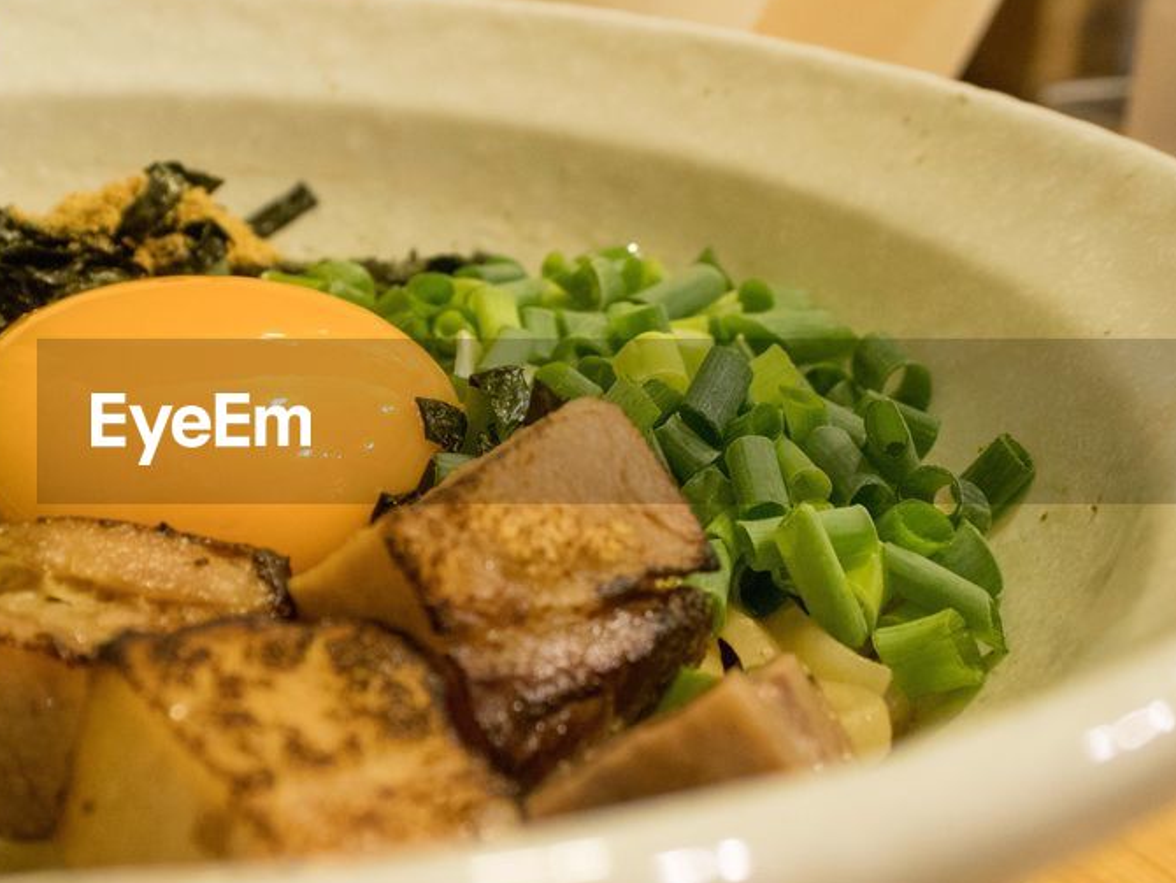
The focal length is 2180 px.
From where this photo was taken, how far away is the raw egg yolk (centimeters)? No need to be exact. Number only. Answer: 19
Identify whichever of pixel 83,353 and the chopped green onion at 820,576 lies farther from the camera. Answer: pixel 83,353
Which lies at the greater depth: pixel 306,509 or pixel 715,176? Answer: pixel 715,176
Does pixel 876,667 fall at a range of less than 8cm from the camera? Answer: Nope.
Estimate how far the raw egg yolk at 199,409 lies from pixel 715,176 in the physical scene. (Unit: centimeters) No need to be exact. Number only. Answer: 6
